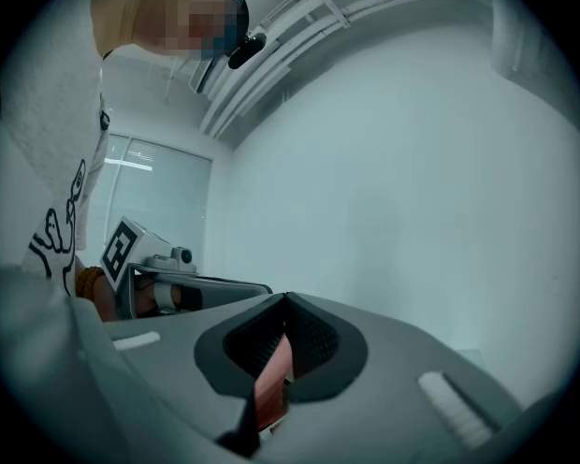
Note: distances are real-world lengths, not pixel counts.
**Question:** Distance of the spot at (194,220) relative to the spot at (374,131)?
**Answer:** Around 1.99 m.

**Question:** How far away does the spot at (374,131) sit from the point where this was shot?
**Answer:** Its depth is about 0.62 m.

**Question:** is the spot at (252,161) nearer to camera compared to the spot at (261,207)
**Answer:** nope

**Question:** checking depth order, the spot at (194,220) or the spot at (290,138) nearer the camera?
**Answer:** Going with the spot at (290,138).

